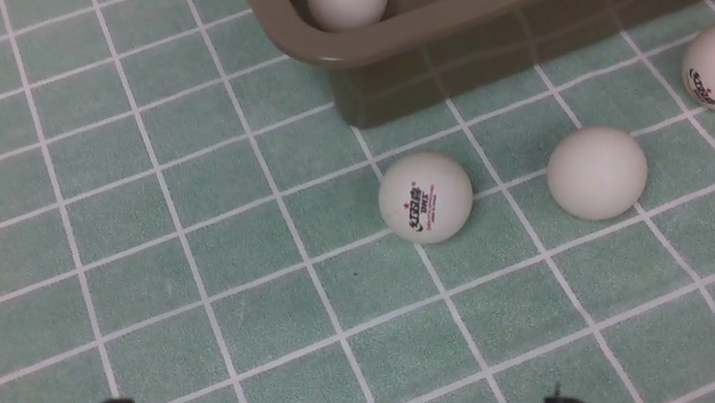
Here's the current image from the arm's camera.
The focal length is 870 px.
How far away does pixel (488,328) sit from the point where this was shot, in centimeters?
37.1 centimeters, roughly.
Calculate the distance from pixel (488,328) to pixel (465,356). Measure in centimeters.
Straight line: 1.6 centimeters.
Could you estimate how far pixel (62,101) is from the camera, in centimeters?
45.3 centimeters.
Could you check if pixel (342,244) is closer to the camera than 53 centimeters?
Yes
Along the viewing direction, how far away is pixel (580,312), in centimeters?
Roughly 37.3 centimeters.
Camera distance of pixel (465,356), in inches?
14.4 inches or so.
